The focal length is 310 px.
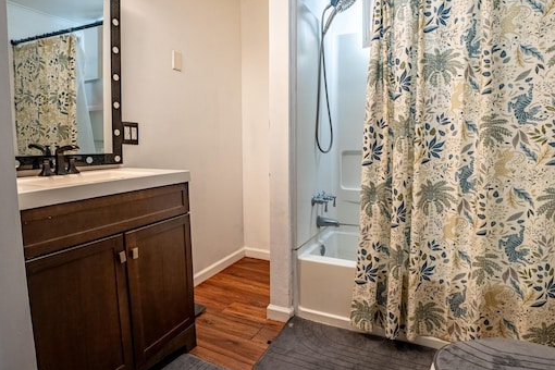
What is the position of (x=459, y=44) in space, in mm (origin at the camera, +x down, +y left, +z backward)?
(-659, -851, -1446)

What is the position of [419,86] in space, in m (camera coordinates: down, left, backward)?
(-0.48, -0.70, -1.52)

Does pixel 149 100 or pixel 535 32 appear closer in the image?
pixel 535 32

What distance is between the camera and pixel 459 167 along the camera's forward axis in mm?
1492

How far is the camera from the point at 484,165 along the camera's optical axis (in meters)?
1.41

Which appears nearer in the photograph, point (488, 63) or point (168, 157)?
point (488, 63)

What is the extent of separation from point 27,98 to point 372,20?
5.62 feet

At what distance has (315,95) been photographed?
2.21 metres

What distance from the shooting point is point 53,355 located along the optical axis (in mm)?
1084

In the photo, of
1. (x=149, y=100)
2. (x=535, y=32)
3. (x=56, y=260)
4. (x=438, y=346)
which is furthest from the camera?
(x=149, y=100)

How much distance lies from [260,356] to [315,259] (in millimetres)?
611

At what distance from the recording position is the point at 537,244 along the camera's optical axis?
4.67 ft

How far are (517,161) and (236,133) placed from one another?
6.83 ft

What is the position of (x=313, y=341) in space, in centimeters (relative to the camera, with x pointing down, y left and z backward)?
(87, -20, -176)

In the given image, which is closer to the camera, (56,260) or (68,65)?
(56,260)

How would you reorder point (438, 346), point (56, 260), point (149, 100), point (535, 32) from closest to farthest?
point (56, 260)
point (535, 32)
point (438, 346)
point (149, 100)

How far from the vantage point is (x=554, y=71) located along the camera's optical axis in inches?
52.4

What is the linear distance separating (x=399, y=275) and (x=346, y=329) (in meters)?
0.49

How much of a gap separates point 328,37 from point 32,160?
208 cm

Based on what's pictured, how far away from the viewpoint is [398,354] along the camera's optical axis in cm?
164

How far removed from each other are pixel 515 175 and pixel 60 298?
1933mm

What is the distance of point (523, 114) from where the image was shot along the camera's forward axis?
4.58ft

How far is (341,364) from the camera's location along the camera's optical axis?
158cm
